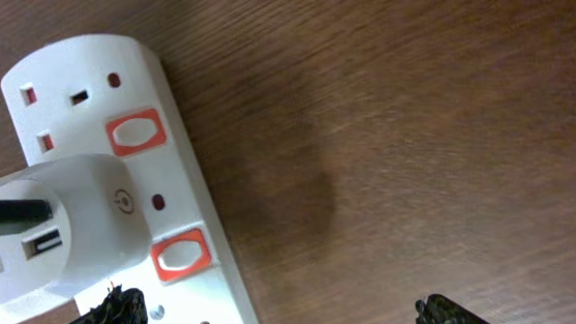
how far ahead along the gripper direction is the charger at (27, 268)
approximately 14 mm
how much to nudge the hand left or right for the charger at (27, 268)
84 mm to the left
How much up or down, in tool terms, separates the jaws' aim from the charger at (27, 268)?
2 mm up
